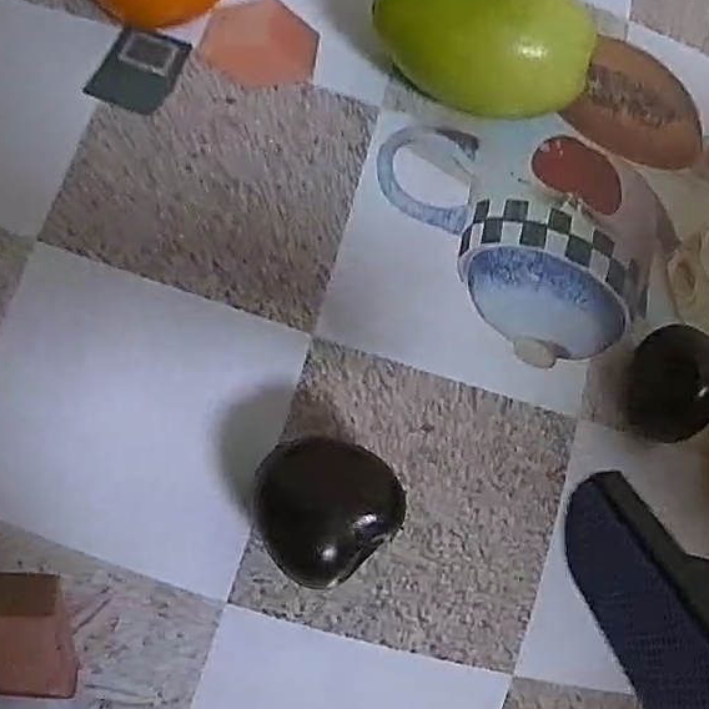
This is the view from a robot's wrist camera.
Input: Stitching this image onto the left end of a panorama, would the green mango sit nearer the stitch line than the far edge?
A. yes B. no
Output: A.
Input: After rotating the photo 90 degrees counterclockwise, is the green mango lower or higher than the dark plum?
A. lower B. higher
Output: B.
